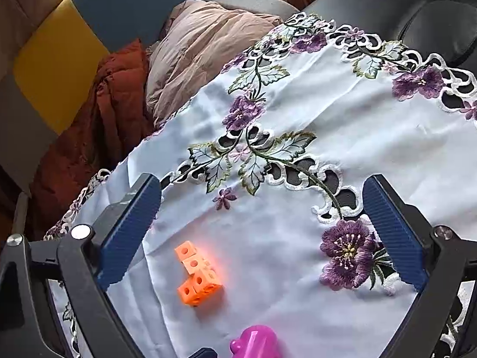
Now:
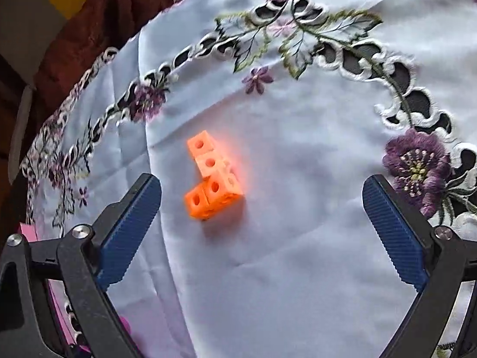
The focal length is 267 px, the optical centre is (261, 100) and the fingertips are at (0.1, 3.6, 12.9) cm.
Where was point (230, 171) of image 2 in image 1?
[210, 268]
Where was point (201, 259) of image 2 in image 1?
[195, 335]
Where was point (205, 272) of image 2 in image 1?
[199, 344]
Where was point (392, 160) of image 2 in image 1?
[328, 245]
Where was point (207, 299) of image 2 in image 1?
out of view
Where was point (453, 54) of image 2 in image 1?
[373, 151]
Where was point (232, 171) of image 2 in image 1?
[212, 269]
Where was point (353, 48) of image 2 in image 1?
[294, 164]
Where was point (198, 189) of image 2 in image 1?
[187, 283]
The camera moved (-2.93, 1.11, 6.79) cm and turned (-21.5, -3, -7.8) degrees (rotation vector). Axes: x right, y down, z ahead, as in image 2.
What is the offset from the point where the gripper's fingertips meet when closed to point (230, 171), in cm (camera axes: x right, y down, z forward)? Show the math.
Same point in image 1: (210, 268)
Lens distortion: too large to triangulate
Depth by eye: about 20.2 cm
Right of the camera = (x - centre x) * depth / focal length = (230 - 261) * 20.2 / 267 = -2.3 cm
Down from the camera = (y - centre y) * depth / focal length = (171 - 100) * 20.2 / 267 = 5.4 cm
From the fingertips = (right, down, depth) - fingertips = (-2.3, 5.4, 20.2) - (0.1, 3.6, 12.9) = (-2.4, 1.8, 7.3) cm
Would the fingertips close on that exact spot? no
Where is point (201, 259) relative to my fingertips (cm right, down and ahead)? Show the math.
Same point in image 1: (195, 335)
Lens distortion: too large to triangulate
Depth by eye: about 17.5 cm
Right of the camera: about -4.6 cm
Down from the camera: about 12.2 cm
From the fingertips = (right, down, depth) - fingertips = (-4.6, 12.2, 17.5) - (0.1, 3.6, 12.9) = (-4.7, 8.6, 4.6) cm
Would the fingertips close on that exact spot? no
